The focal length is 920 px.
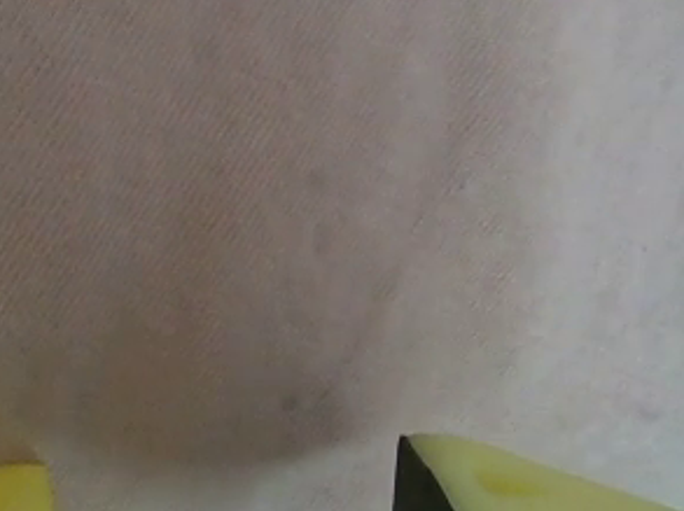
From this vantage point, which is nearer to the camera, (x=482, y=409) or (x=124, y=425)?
(x=124, y=425)

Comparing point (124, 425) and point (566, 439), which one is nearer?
point (124, 425)

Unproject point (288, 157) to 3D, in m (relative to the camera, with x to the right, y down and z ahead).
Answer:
(-0.006, -0.010, 0.097)

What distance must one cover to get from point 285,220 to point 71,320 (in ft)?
0.082

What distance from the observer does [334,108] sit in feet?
0.320

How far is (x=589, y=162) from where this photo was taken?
118 mm

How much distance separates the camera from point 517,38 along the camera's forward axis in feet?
0.349

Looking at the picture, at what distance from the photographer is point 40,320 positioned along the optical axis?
89mm

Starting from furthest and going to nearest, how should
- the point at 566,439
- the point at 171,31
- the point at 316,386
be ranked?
the point at 566,439 > the point at 316,386 > the point at 171,31

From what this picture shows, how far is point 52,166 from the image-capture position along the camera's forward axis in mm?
84

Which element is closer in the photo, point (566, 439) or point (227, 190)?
point (227, 190)

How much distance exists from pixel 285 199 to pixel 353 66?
0.016 m

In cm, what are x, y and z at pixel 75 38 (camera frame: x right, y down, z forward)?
(-2.4, -2.0, 8.1)

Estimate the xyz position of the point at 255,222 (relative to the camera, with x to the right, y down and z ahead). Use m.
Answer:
(-0.009, -0.004, 0.097)

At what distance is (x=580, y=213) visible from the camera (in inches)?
4.74

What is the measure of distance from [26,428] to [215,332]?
22 millimetres

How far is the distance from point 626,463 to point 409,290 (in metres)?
0.050

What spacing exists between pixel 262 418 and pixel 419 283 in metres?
0.024

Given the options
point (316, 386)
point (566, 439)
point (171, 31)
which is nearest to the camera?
point (171, 31)

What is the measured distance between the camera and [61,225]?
3.41 inches

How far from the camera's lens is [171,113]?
8.8cm

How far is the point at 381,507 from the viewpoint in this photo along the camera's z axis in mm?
120

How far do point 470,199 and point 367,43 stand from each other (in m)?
0.024
